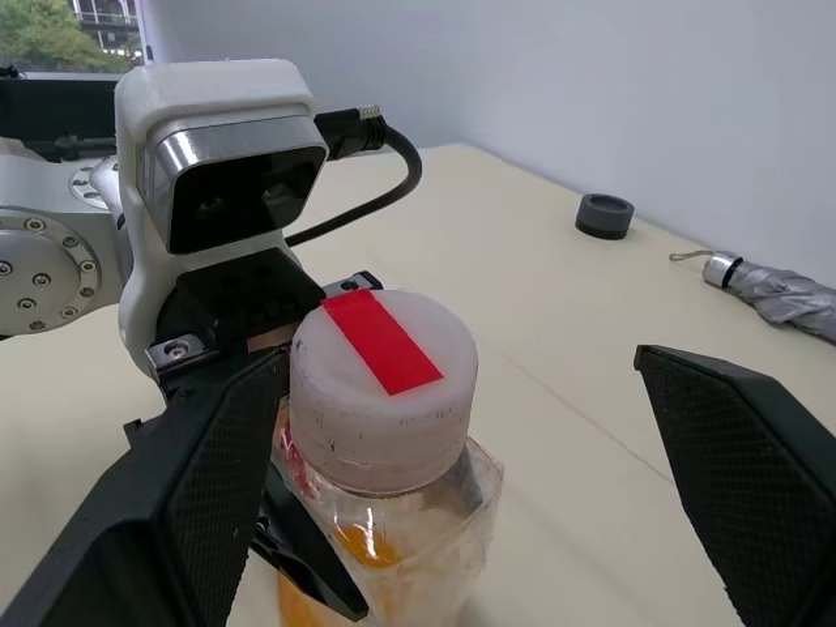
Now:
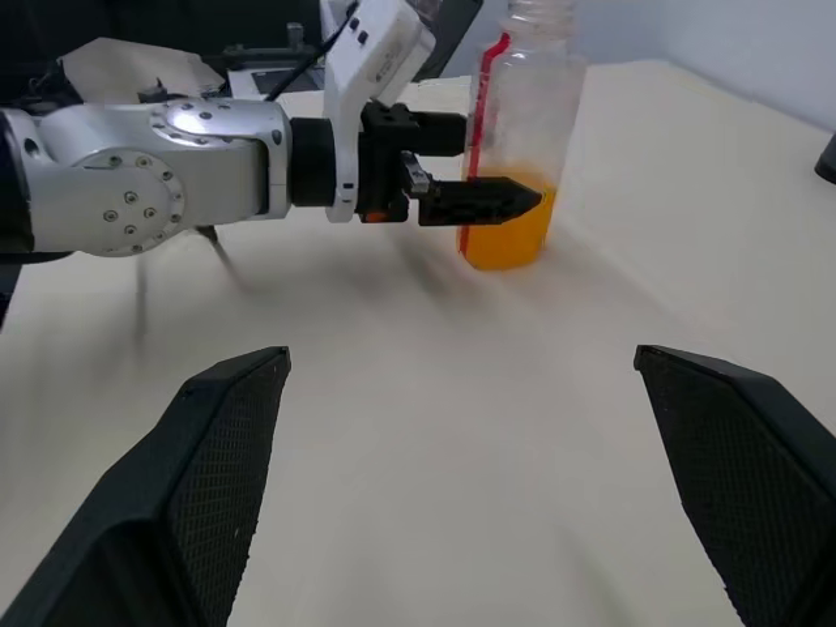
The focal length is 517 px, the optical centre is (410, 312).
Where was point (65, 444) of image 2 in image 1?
out of view
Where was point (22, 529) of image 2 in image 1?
out of view
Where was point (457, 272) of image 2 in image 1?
hidden
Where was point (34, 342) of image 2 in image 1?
out of view
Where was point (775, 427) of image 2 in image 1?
on the gripper
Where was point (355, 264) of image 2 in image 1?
hidden
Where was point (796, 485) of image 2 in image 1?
on the gripper
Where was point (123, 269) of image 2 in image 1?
out of view
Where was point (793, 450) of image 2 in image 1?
on the gripper
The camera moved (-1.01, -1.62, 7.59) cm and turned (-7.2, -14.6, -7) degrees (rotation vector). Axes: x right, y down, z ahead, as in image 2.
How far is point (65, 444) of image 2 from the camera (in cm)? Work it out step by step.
In image 1: out of view, so can't triangulate
Depth by eye ≈ 23.6 cm
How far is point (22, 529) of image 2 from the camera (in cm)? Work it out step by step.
In image 1: out of view, so can't triangulate
Depth by eye ≈ 20.6 cm
